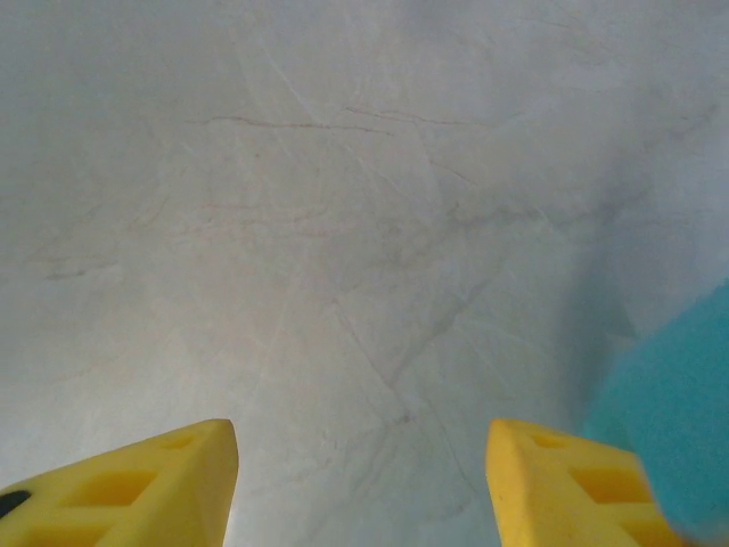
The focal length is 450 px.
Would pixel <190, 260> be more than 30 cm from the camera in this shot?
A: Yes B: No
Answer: B
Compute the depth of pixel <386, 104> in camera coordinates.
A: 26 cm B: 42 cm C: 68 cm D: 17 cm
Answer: D
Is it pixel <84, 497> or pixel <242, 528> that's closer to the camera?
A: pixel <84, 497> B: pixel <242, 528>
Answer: A
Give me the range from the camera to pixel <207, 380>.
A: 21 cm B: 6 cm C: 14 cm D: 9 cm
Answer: C
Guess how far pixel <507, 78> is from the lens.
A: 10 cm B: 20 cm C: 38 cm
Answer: B
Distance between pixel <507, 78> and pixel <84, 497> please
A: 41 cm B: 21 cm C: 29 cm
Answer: B
